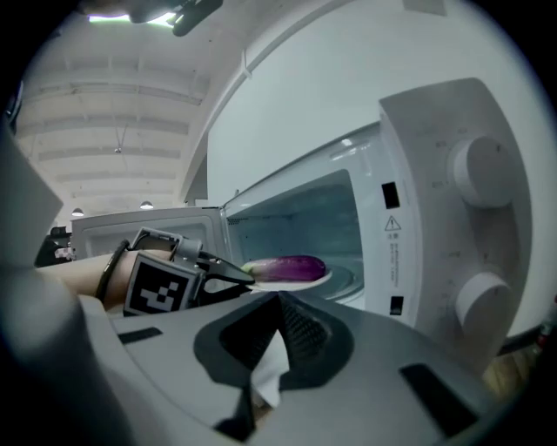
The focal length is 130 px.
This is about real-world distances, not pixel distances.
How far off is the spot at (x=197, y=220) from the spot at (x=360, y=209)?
0.289 metres.
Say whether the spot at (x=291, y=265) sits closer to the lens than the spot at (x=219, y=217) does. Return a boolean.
True
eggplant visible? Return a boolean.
True
